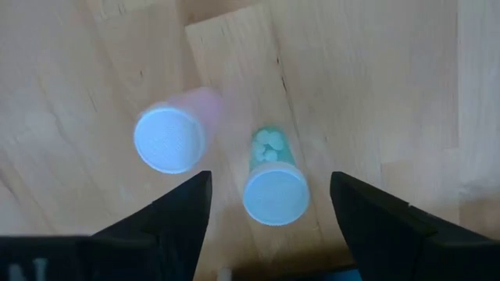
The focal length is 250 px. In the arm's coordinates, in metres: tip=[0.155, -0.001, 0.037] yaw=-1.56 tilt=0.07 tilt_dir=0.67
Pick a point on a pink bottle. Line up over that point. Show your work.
Pink bottle: pixel (173, 136)
Spot straight below the gripper: (273, 181)
Offset right in the picture ~ -0.038 m
Offset up in the picture ~ 0.023 m
Picture right, in the arm's axes = (cos(yaw), sin(yaw)) = (cos(-1.56), sin(-1.56)) = (0.011, -1.000)
Picture up, in the arm's axes = (-sin(yaw), cos(yaw)) = (1.000, 0.011)
Move = offset right * picture right + offset up * picture up = -0.038 * (0.011, -1.000) + 0.023 * (1.000, 0.011) = (0.023, 0.038) m
New position = tip + move = (0.155, -0.001) + (0.023, 0.038) = (0.178, 0.037) m
Distance to move = sqrt(0.023**2 + 0.038**2) = 0.044 m
Lined up before the move (within 0.02 m)? 0.044 >= 0.02, so no
